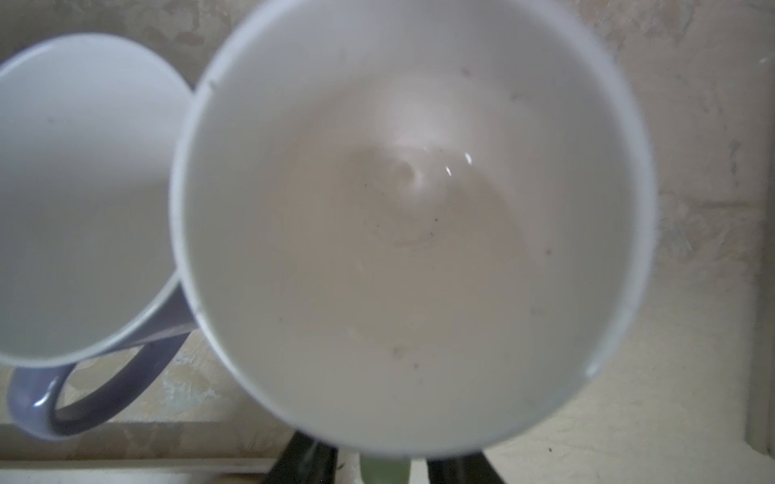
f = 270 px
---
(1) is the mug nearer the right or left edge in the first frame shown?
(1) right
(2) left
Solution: 2
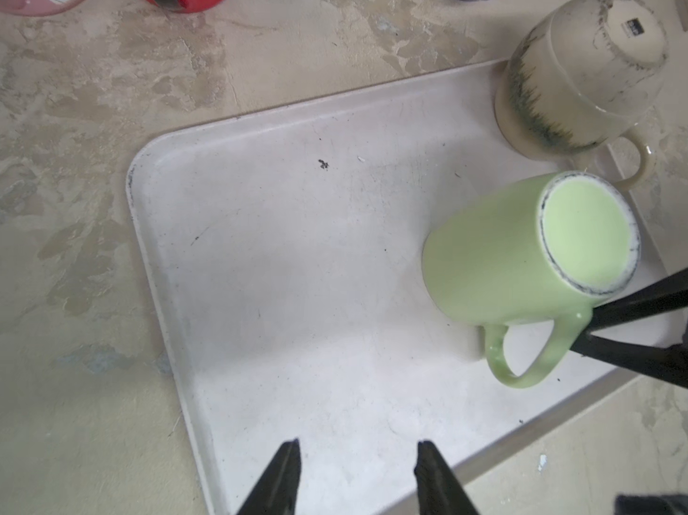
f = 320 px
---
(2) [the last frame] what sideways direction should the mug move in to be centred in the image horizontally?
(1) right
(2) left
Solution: 2
